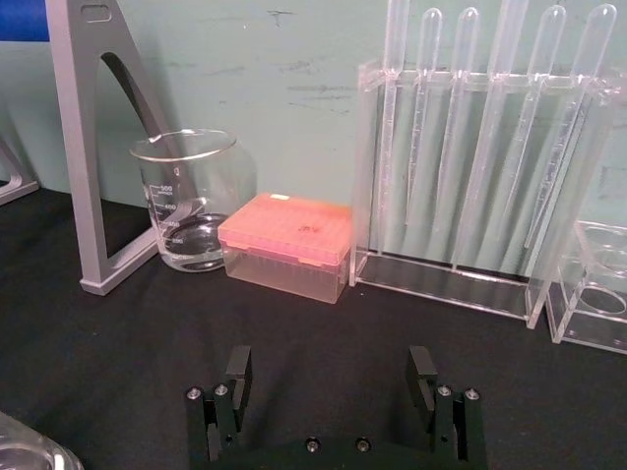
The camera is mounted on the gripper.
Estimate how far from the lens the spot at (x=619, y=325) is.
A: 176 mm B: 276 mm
B
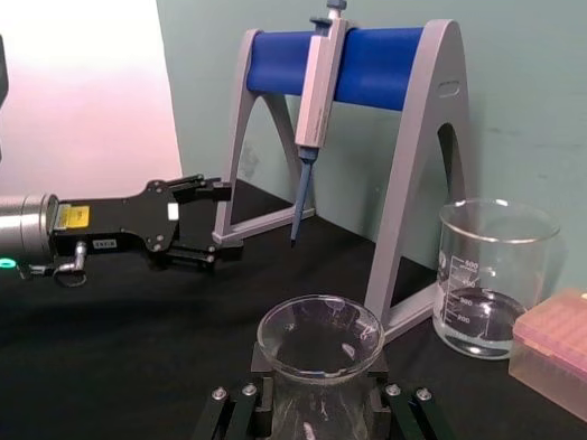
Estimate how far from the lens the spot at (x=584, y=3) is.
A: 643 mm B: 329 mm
B
